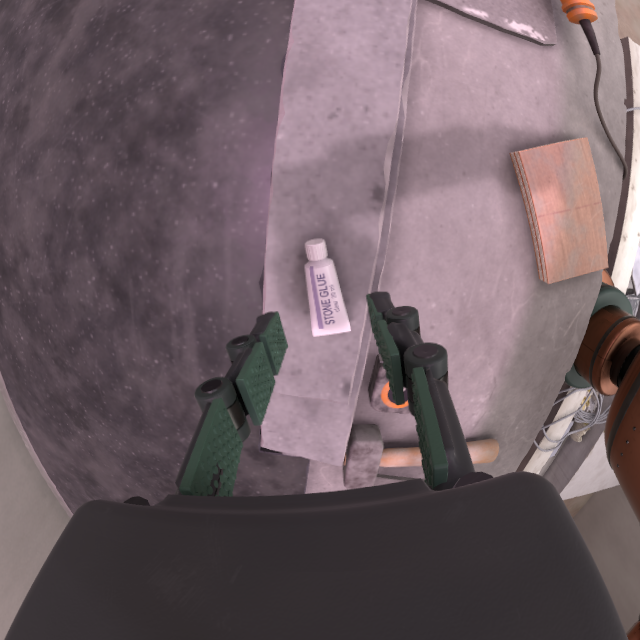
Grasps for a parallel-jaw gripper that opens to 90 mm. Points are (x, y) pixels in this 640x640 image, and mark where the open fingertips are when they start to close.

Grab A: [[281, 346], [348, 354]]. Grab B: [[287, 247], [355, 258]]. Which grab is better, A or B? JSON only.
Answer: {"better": "B", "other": "misses"}

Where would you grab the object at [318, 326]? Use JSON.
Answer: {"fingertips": [[295, 287], [353, 283]]}

